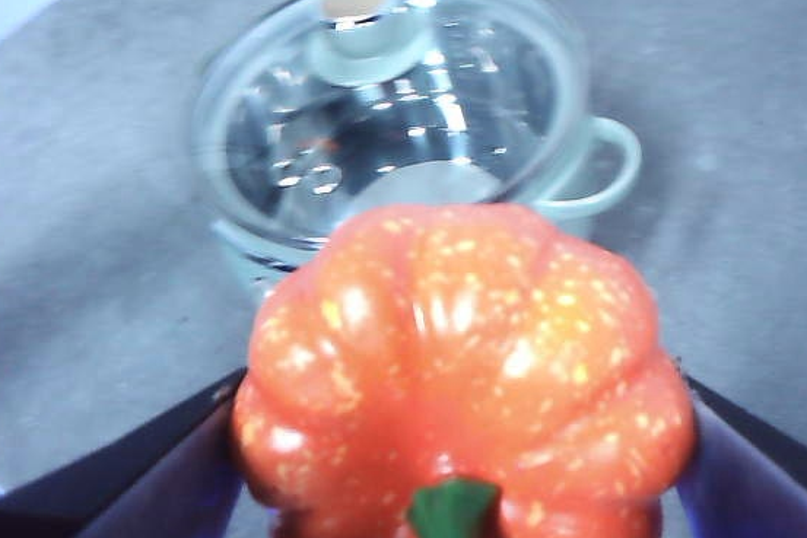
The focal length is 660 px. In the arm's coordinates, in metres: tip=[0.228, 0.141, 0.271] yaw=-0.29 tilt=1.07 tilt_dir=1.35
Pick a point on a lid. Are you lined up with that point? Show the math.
Lid: at (317, 123)
Spot straight below the gripper: (459, 385)
Gap right in the image: about -0.128 m
Gap up in the image: about 0.326 m
Image right, in the arm's axes = (cos(yaw), sin(yaw)) = (cos(-0.29), sin(-0.29)) = (0.958, -0.286)
Image up, in the arm's axes = (-sin(yaw), cos(yaw)) = (0.286, 0.958)
Move = gap right * image right + gap up * image up = -0.128 * (0.958, -0.286) + 0.326 * (0.286, 0.958) = (-0.029, 0.349) m
Goal = tip + move = (0.228, 0.141) + (-0.029, 0.349) = (0.199, 0.490) m
Length of the move = sqrt((-0.029)^2 + 0.349^2) = 0.350 m
Lined up (within 0.02 m)? 0.350 >= 0.02, so no
